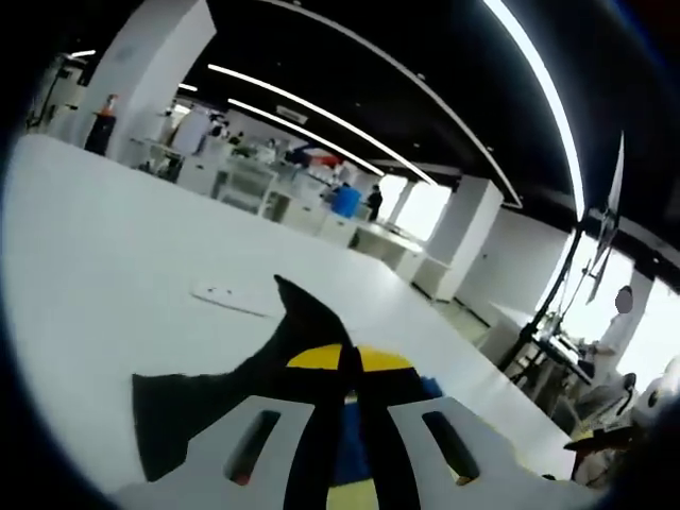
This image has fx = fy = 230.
Looking through the camera, the surface at x=283, y=150 is about 5.67 meters away.
For the surface at x=270, y=203 versus the surface at x=407, y=245, the deeper object is the surface at x=407, y=245.
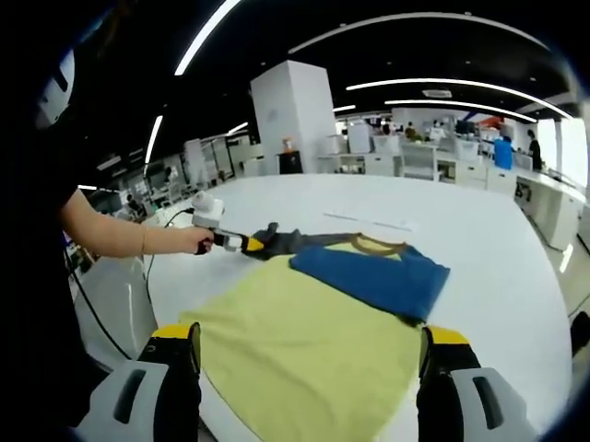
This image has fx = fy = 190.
Looking through the camera, the surface at x=404, y=147 is about 1.91 meters away.
For the surface at x=249, y=353 versus the surface at x=179, y=197, the deeper object is the surface at x=179, y=197.
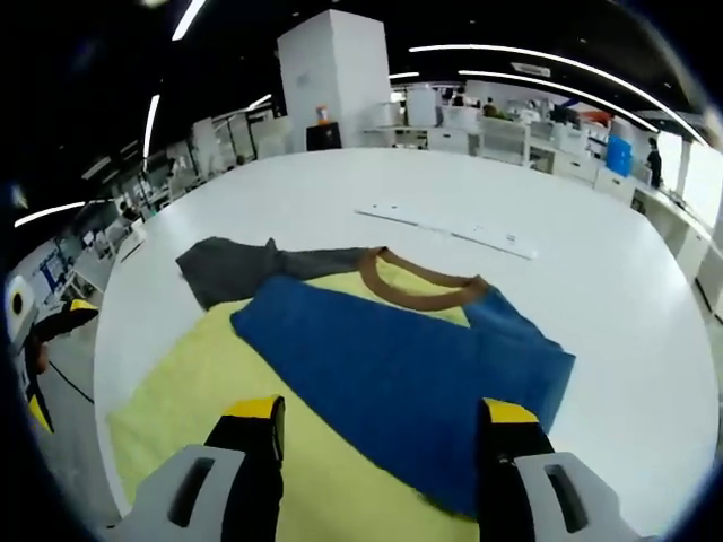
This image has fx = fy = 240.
Looking through the camera, the surface at x=496, y=258 is about 0.27 meters away.
For the surface at x=564, y=197 versus the surface at x=533, y=113, the deeper object is the surface at x=533, y=113.
